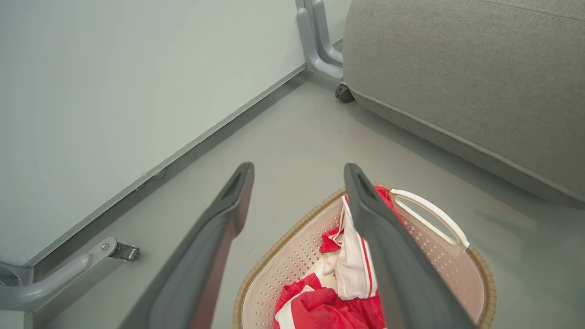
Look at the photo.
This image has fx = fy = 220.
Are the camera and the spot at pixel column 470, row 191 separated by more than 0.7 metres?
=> No.
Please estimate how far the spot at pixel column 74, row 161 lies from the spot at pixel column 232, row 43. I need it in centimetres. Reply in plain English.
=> The spot at pixel column 232, row 43 lies at a distance from the spot at pixel column 74, row 161 of about 44 centimetres.
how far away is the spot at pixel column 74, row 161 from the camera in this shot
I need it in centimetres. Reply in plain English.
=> Measured from the camera, the spot at pixel column 74, row 161 is 46 centimetres away.
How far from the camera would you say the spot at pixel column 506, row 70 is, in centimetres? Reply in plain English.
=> The camera is separated from the spot at pixel column 506, row 70 by 29 centimetres.
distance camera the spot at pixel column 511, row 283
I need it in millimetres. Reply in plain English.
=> The estimated depth of the spot at pixel column 511, row 283 from the camera is 351 millimetres.
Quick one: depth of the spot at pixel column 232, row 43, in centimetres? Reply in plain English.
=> The distance between the lens and the spot at pixel column 232, row 43 is 55 centimetres.
